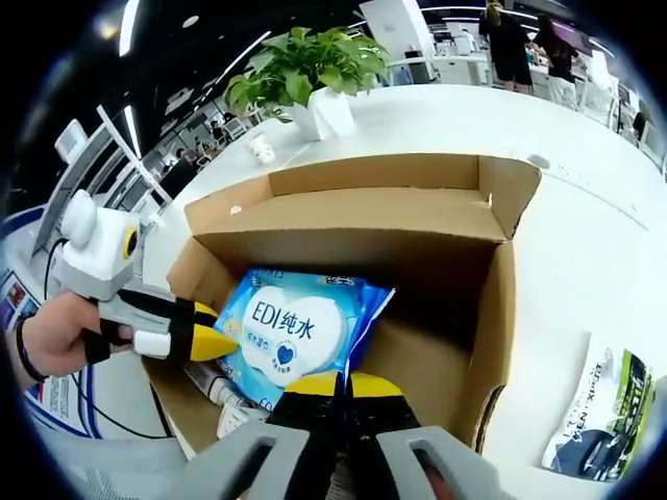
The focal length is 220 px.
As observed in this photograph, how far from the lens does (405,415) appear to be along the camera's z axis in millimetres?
65

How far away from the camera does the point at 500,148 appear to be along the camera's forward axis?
24.7 cm

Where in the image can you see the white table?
(584,209)

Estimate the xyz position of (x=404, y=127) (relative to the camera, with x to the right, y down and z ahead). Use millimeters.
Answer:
(131, -294, 380)

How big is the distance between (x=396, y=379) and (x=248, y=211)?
0.799 ft

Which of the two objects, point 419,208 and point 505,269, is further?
point 419,208

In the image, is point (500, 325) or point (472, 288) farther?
point (472, 288)

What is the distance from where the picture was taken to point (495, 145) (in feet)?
0.837

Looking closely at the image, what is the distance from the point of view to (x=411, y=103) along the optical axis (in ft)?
1.566

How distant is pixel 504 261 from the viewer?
76 millimetres

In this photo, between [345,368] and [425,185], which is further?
[425,185]

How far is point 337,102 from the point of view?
409 mm

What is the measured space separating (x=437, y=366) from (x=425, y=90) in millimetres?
852

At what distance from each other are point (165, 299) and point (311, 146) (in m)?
0.472

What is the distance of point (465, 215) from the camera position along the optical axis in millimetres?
117

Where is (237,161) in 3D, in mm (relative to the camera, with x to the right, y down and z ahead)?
(-421, -425, 737)

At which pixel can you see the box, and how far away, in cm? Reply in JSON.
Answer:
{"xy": [417, 219], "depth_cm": 11.9}

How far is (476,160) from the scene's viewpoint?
0.178 metres
